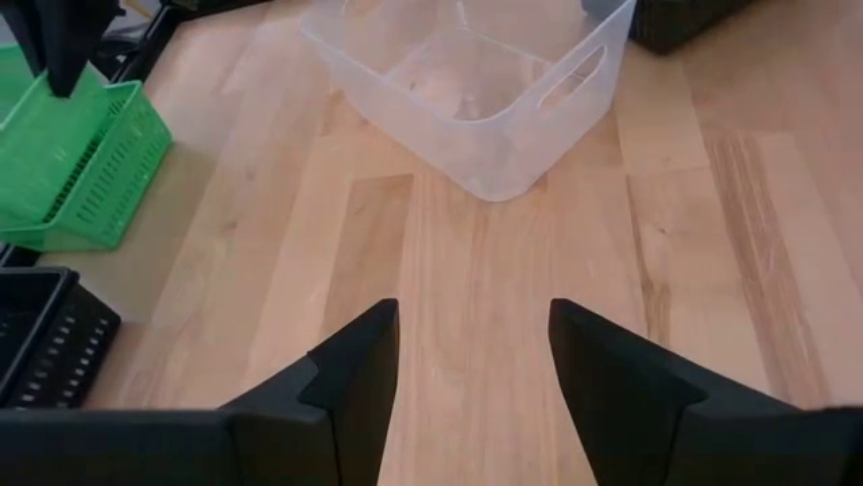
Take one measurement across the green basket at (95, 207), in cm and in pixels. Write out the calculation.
True size ≈ 14.5 cm
Edges: (48, 250), (154, 111)
Apparent size = √((154 − 48)² + (250 − 111)²) = 175 px
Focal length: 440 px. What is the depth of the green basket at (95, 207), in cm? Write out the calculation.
Depth = focal length × true size ÷ apparent size = 440 × 14.5 ÷ 175 = 36.5 cm
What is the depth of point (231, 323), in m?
0.293
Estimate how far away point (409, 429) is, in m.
0.227
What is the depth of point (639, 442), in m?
0.068
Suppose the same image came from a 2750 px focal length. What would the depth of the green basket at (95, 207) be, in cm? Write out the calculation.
Depth = focal length × true size ÷ apparent size = 2750 × 14.5 ÷ 175 = 227.9 cm
